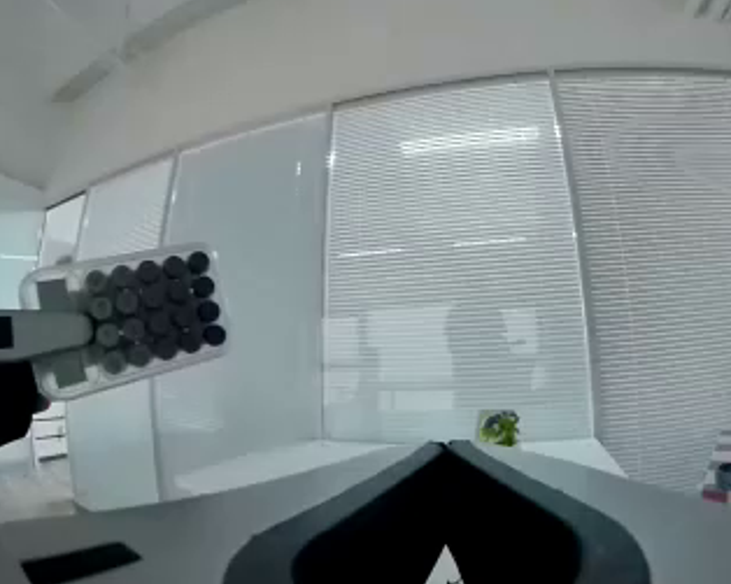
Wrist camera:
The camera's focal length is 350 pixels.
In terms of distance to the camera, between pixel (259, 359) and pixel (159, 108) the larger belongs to pixel (159, 108).
